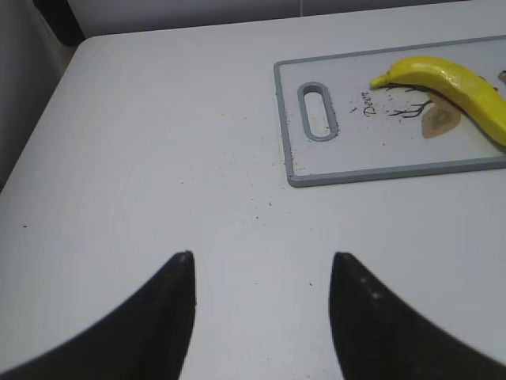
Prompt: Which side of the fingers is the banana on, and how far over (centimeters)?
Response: 22.4 cm right

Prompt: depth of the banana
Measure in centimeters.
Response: Approx. 46.2 cm

